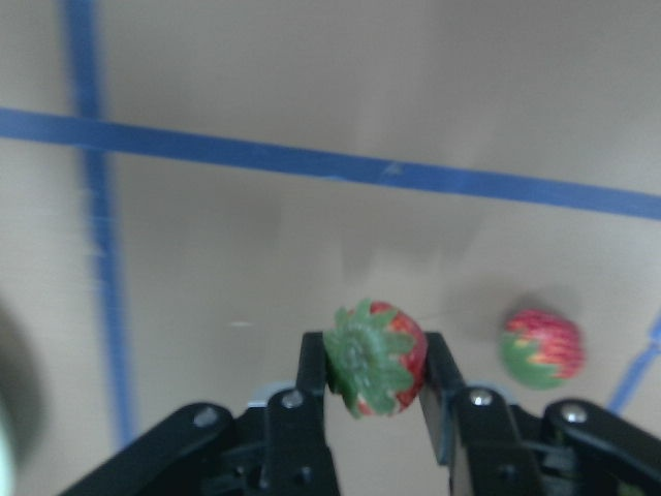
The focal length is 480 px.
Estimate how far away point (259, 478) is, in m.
0.086
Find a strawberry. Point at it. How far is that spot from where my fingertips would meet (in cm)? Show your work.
Where the fingertips would meet: pixel (373, 363), depth ≈ 15.9 cm
Strawberry: pixel (375, 345), depth ≈ 14.2 cm
Forward = object depth - fingertip depth = 14.2 - 15.9 = -1.7 cm
Right of the fingertips ≈ -0.1 cm
Down from the fingertips ≈ -1.0 cm
Total distance = sqrt(forward^2 + right^2 + down^2) = sqrt((-1.7)^2 + (-0.1)^2 + (-1.0)^2) = 2.0 cm
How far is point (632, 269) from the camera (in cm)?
17.9
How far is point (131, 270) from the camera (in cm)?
16.9
